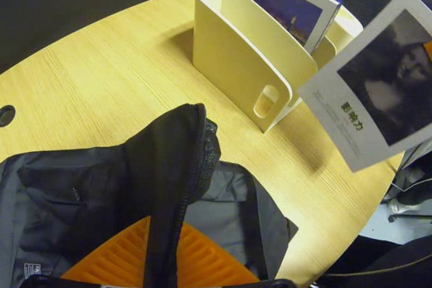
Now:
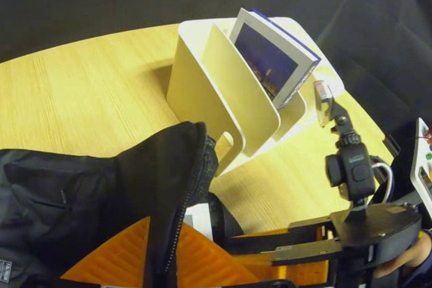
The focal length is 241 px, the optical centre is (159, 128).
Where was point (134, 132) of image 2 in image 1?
[170, 103]
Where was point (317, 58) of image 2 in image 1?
[337, 1]
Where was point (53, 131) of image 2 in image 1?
[89, 121]
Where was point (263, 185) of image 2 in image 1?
[309, 135]
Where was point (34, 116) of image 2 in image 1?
[63, 110]
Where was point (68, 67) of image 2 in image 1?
[83, 54]
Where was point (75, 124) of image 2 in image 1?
[110, 109]
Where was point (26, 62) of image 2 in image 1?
[36, 59]
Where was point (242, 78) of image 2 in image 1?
[269, 30]
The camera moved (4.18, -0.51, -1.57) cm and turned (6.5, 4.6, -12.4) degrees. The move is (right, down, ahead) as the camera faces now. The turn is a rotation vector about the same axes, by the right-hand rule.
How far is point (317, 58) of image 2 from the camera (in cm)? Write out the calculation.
Same point in image 1: (337, 1)
Lens distortion: too large to triangulate
Depth ≈ 28.5 cm
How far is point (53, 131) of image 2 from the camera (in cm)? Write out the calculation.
Same point in image 1: (89, 121)
Lens distortion: too large to triangulate
Depth ≈ 43.7 cm
